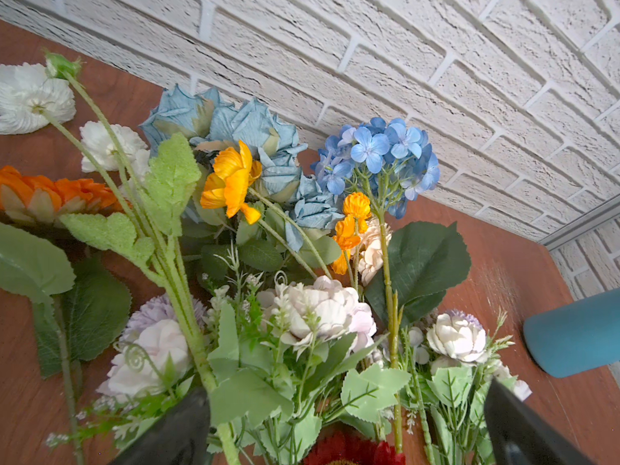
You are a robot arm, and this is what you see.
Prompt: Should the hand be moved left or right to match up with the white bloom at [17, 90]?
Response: left

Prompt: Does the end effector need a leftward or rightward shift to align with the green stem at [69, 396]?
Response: left

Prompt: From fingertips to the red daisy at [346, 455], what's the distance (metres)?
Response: 0.207 metres

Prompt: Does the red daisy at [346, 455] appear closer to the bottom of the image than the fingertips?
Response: yes

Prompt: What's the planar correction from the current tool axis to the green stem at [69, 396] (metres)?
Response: left 0.186 metres, down 0.084 metres

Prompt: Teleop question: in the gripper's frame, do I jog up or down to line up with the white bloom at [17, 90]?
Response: up

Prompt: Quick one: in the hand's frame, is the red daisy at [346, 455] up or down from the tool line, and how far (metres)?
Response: down 0.190 metres

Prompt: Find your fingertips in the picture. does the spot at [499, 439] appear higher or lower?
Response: lower

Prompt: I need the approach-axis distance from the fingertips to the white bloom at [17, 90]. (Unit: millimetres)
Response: 216 millimetres

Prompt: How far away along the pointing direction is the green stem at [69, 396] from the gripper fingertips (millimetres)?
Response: 64 millimetres

